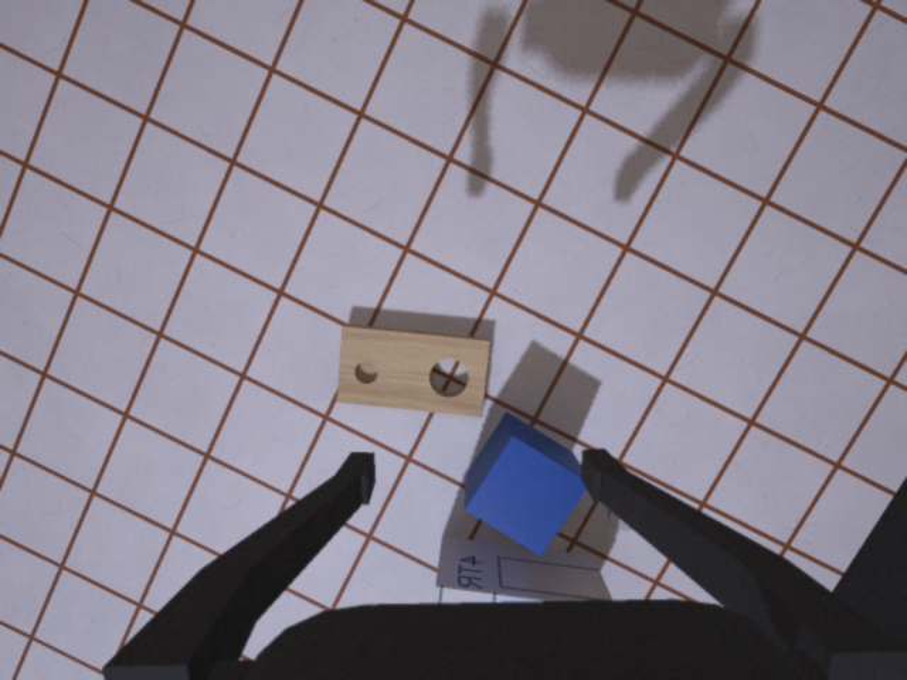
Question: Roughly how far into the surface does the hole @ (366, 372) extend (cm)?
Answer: 0.5

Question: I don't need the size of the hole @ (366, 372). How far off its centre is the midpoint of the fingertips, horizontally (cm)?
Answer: 6.5

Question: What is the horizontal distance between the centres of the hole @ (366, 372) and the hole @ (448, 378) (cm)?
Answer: 4.8

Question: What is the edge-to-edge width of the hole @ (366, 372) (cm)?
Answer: 1.3

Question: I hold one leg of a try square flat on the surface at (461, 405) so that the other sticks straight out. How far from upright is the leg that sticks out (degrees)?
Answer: 0

